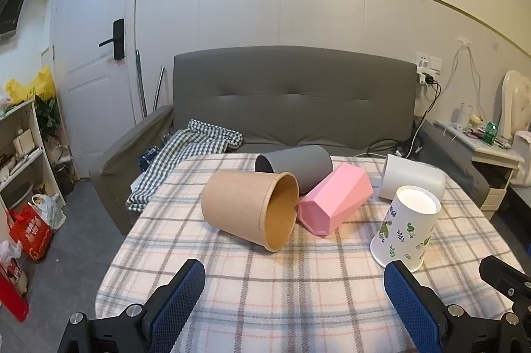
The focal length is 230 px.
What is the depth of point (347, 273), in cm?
23.8
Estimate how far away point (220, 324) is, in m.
0.18
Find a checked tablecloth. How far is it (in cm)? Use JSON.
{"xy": [264, 297], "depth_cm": 21.0}
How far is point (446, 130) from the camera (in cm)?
100.1
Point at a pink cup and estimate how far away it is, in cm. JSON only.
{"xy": [335, 199], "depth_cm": 26.7}
